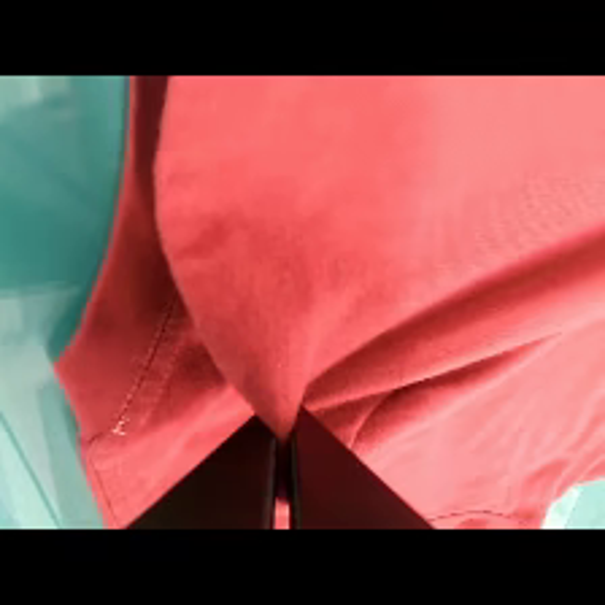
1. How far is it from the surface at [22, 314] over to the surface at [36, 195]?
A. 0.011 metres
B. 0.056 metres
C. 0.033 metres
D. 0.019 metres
C.
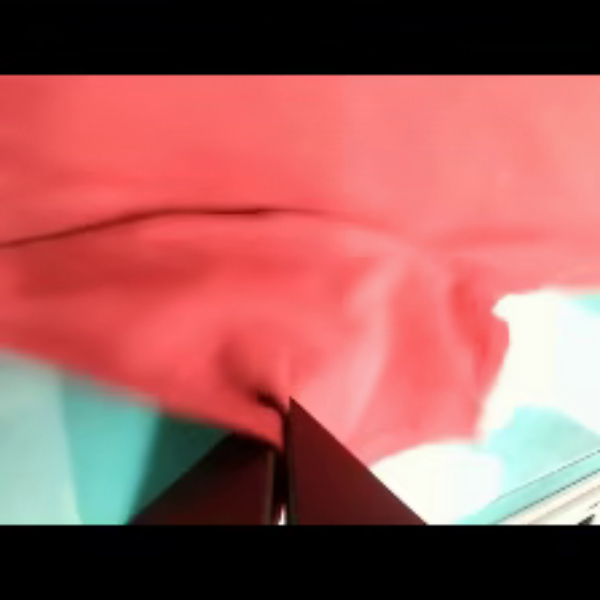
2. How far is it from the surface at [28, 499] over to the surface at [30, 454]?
0.017 metres
